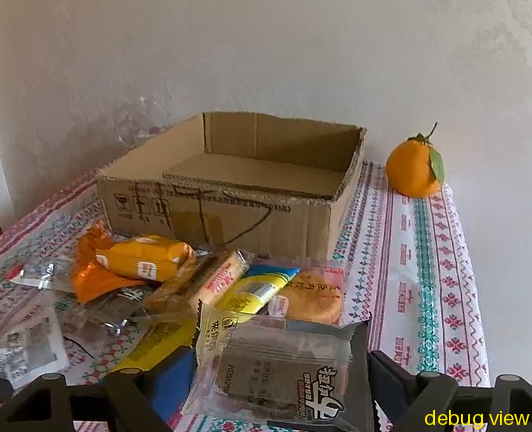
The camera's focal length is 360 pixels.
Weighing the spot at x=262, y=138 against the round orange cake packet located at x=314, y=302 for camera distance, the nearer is the round orange cake packet located at x=314, y=302.
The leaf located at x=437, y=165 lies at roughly 44.7 cm from the camera.
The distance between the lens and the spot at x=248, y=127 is 53.9 cm.
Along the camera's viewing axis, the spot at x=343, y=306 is 29.0 cm out.
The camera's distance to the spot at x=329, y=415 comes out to 10.7 cm.
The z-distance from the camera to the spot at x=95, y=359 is 23.4 cm.
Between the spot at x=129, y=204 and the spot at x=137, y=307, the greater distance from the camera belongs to the spot at x=129, y=204.
